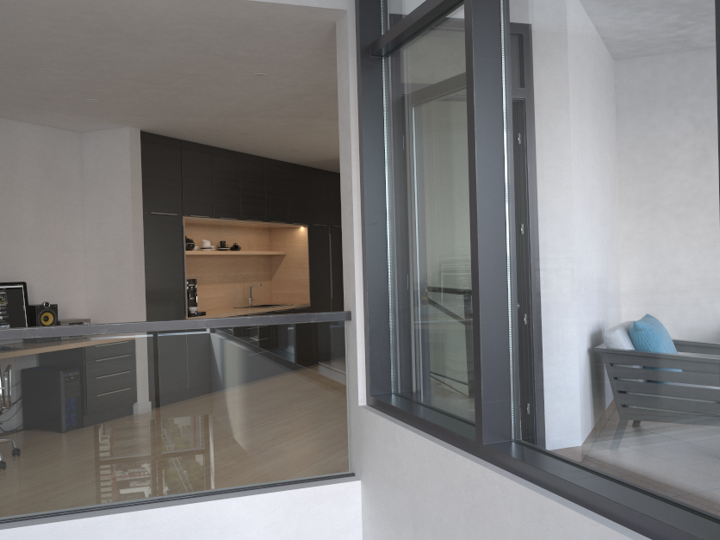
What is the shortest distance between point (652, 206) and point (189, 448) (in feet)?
8.68

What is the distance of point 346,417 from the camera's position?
4.15 meters

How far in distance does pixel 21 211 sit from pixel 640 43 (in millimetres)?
6015

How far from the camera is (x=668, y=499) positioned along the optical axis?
2114 mm

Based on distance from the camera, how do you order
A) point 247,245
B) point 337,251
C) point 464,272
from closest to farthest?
point 464,272 → point 247,245 → point 337,251

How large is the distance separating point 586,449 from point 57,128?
246 inches

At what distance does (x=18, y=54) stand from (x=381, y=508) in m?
3.48

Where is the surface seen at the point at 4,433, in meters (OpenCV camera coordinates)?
(-1.65, 0.76, 3.59)

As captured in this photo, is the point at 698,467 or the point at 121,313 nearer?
the point at 698,467

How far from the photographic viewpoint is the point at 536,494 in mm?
2451

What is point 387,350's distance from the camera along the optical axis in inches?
160

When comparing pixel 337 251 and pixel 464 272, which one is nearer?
pixel 464 272

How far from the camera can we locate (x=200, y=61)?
5.01 meters

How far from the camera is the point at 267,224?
9.44 meters

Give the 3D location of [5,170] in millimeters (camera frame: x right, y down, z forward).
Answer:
(-3061, -855, 6698)

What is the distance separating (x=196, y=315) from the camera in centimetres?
812

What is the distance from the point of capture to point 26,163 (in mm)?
6898

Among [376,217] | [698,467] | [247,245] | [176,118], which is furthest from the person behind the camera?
[247,245]

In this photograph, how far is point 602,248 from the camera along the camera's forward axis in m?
2.36

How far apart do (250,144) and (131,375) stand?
16.4 feet

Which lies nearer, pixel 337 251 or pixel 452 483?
pixel 452 483

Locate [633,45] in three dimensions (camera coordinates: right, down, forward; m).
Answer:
(0.80, -0.65, 2.20)

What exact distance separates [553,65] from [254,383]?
2252mm
